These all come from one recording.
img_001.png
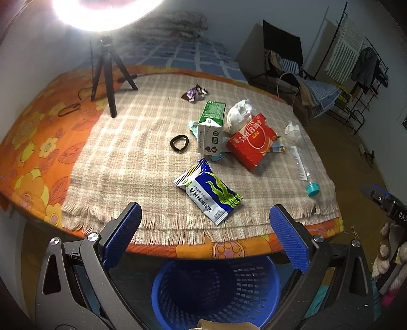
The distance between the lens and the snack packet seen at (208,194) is 248 millimetres.
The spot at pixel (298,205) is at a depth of 290 millimetres.
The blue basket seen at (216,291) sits 379 millimetres from the camera.
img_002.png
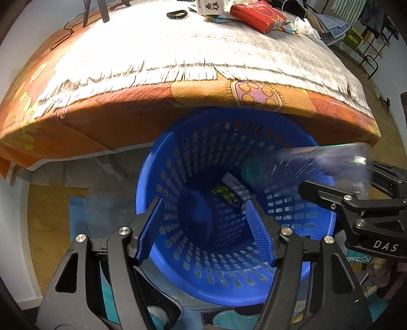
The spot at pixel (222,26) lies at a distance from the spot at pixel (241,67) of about 115 millimetres.
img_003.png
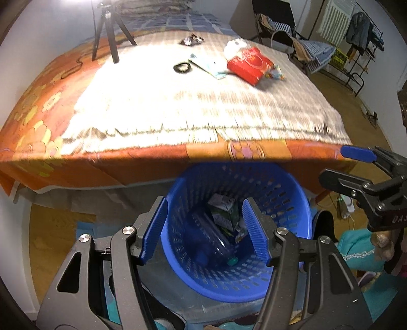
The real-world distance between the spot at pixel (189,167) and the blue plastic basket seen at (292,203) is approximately 209 millimetres.
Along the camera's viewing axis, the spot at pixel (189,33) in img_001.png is 1023 millimetres out.
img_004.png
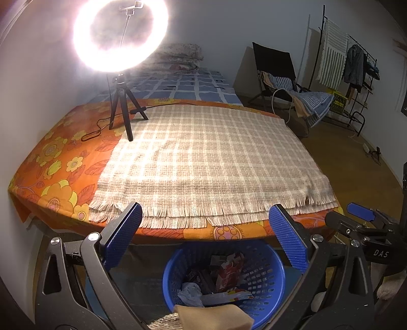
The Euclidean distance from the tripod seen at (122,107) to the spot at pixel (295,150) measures 606 millimetres.
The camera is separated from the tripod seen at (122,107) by 403 millimetres.
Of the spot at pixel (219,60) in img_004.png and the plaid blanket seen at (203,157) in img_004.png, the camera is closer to the plaid blanket seen at (203,157) in img_004.png.
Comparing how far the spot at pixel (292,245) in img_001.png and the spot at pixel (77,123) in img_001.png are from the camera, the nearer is the spot at pixel (292,245) in img_001.png.
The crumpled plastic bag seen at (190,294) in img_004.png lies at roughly 320 millimetres from the camera.
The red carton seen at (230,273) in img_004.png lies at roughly 330 millimetres from the camera.
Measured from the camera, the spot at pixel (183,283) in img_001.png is 380 millimetres away.
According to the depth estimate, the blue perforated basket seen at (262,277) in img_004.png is 304 millimetres from the camera.
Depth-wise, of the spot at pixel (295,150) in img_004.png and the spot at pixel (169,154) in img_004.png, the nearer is the spot at pixel (169,154) in img_004.png.
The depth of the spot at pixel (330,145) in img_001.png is 1186 millimetres.
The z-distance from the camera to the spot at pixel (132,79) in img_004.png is 1187 millimetres.
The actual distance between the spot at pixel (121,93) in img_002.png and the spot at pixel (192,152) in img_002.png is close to 154 millimetres.
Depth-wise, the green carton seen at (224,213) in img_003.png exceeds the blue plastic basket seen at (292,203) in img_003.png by 97 millimetres.
